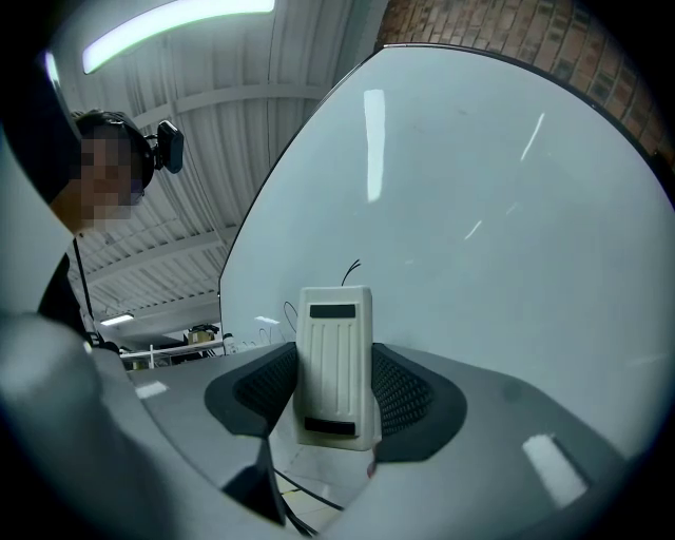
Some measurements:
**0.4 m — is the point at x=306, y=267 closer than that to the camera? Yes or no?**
yes

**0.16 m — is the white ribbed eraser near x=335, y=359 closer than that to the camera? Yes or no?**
yes

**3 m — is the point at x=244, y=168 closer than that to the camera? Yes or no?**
yes

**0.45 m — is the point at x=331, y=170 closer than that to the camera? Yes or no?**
yes

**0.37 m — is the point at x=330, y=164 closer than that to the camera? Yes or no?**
yes

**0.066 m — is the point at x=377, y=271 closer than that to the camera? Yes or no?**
no

